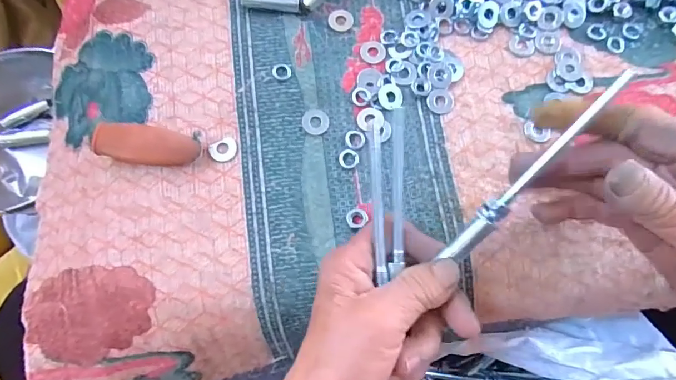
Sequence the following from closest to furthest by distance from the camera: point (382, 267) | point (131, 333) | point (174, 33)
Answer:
point (382, 267)
point (131, 333)
point (174, 33)

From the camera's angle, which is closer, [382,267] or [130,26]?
[382,267]

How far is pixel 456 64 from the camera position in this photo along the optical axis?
308 mm

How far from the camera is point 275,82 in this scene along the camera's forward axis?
302 mm

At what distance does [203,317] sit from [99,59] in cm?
20.2

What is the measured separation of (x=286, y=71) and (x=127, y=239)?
156 mm

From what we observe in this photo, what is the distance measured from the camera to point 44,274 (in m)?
0.290

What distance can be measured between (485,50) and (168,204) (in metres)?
0.251

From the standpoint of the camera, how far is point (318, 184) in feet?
0.952

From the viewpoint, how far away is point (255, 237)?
0.914ft

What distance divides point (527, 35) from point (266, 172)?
217mm

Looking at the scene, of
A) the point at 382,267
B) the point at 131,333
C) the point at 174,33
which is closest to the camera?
the point at 382,267

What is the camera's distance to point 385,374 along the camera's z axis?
211mm

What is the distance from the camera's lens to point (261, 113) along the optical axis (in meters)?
0.298

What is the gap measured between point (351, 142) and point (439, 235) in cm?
8.6

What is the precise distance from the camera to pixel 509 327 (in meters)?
0.334

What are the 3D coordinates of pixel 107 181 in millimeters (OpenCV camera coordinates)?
(-157, -6, 290)

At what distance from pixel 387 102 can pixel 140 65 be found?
0.177 metres

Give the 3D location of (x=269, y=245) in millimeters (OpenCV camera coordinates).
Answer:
(-44, 36, 277)

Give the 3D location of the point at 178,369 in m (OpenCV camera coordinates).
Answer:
(-0.108, 0.121, 0.287)

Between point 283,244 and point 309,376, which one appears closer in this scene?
point 309,376

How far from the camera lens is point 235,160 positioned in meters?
0.292
